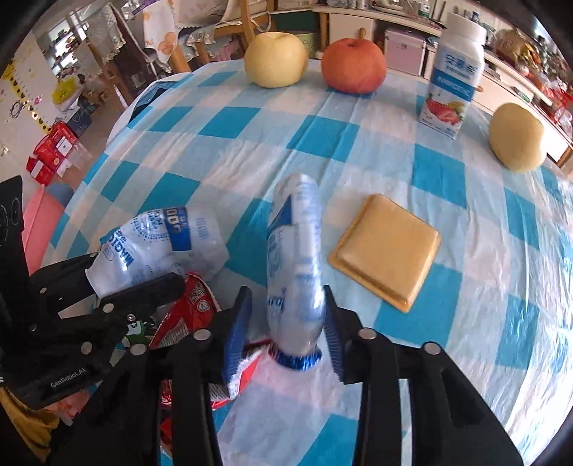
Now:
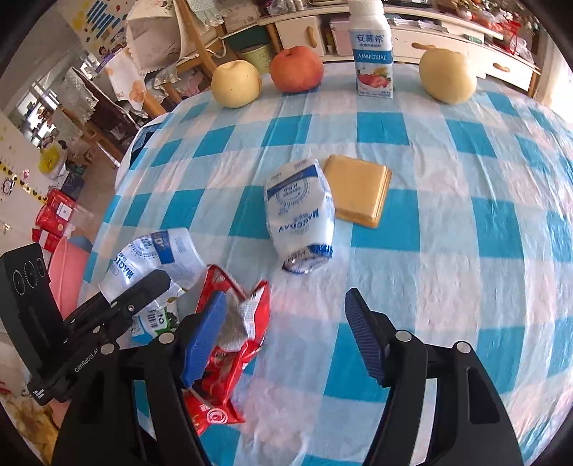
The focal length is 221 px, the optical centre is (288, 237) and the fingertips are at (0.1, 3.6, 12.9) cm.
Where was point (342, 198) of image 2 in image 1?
[380, 263]
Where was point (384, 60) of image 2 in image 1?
[465, 95]
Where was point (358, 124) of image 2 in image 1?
[415, 160]
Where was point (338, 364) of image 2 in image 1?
[316, 452]
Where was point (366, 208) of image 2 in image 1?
[405, 285]
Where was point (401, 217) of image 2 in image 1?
[439, 304]
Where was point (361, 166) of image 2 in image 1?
[411, 223]
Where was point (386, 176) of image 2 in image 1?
[435, 245]
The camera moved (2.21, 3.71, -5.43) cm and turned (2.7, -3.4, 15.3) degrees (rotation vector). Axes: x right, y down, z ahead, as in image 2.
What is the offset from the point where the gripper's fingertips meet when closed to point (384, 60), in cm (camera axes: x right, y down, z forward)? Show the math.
Same point in image 1: (465, 95)
Lens distortion: too large to triangulate
Depth ~ 17.4 cm
Right of the camera ~ 11.0 cm
Down from the camera ~ -20.3 cm
Offset = (right, down, depth) - fingertips = (11.0, -20.3, 17.4) - (0.1, 3.6, 12.9) = (10.9, -23.9, 4.5) cm
Between the fingers? no
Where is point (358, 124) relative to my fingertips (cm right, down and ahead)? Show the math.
Same point in image 1: (415, 160)
Lens distortion: too large to triangulate
Depth ~ 21.5 cm
Right of the camera ~ 7.9 cm
Down from the camera ~ -12.6 cm
Offset = (right, down, depth) - fingertips = (7.9, -12.6, 21.5) - (0.1, 3.6, 12.9) = (7.8, -16.2, 8.6) cm
Between the fingers? no
